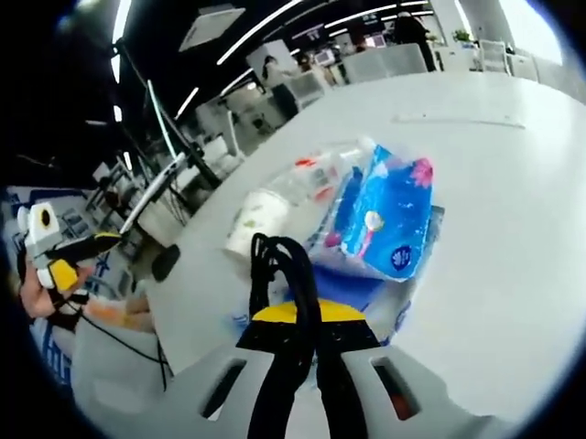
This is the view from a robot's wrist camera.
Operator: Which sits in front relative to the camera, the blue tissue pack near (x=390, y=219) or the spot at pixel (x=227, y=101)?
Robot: The blue tissue pack near (x=390, y=219).
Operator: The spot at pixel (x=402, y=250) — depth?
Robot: About 133 mm.
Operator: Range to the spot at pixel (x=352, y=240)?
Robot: About 139 mm.
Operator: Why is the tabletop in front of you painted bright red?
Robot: It isn't red; the tabletop is white.
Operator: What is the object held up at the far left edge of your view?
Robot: It is a white, yellow and black hand-held gripper device.
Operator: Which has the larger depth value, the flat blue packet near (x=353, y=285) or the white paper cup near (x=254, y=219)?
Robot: The white paper cup.
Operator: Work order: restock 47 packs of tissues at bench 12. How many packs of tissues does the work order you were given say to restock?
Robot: The work order says to restock 47 packs of tissues.
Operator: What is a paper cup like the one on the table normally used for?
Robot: It is normally used for holding a drink.
